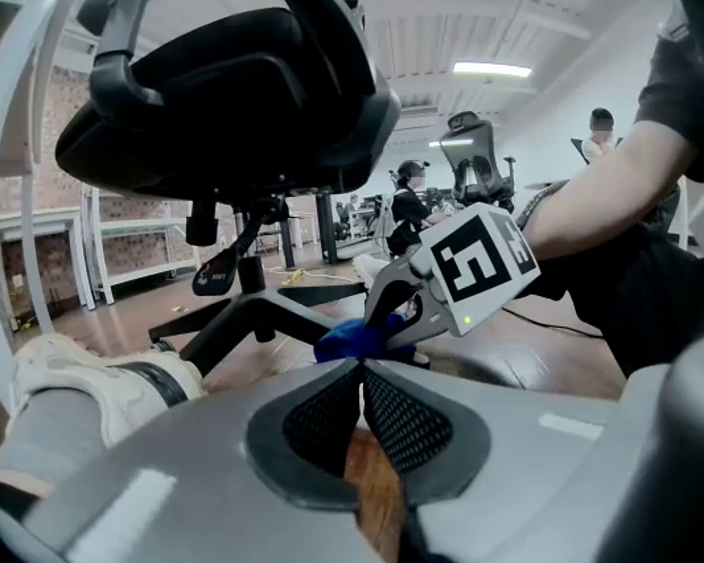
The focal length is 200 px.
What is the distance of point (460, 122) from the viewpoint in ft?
4.078

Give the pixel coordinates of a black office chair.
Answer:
(234,97)

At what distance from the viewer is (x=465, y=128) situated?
1242 millimetres

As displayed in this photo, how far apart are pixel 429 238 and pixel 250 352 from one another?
495 mm

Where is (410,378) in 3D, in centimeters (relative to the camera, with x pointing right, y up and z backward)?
(2.5, -4.3, -8.2)

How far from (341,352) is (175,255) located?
9.290 feet

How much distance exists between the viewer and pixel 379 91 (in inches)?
7.22

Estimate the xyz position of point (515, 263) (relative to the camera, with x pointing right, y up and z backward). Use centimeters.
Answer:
(10.5, 0.9, -10.5)

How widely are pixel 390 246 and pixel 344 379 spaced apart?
1644 millimetres

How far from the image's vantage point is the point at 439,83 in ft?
7.770

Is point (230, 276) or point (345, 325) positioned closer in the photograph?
point (230, 276)

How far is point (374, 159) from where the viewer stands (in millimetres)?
251

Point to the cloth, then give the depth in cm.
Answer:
(352,338), 22.6 cm

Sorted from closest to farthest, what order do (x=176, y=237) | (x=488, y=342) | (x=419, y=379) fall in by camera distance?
(x=419, y=379), (x=488, y=342), (x=176, y=237)

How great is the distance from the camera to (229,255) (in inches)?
8.01

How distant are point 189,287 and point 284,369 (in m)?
1.467

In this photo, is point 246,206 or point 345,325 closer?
point 345,325

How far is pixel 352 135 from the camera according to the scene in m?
0.214

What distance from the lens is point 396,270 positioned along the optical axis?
0.728ft
